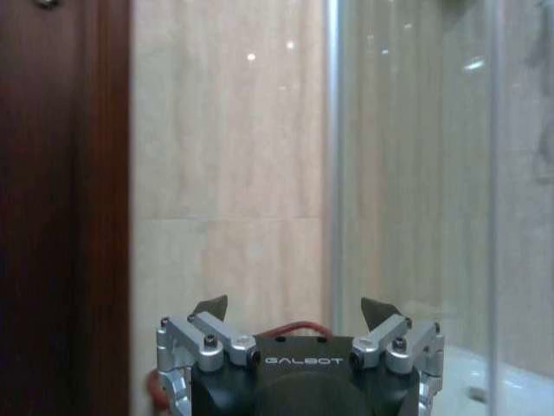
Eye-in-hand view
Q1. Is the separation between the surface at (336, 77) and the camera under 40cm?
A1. no

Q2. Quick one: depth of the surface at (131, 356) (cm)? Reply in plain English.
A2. 50.2cm from the camera.

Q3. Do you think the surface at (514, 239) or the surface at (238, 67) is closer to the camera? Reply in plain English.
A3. Going with the surface at (238, 67).

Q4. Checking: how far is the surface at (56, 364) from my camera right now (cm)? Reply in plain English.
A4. Its depth is about 52.0cm.

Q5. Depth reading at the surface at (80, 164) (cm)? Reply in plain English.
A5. Its depth is about 54.2cm.

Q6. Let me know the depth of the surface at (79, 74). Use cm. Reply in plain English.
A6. 54.1cm from the camera.

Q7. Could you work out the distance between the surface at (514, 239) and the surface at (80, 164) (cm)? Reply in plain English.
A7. I get 144.4cm.

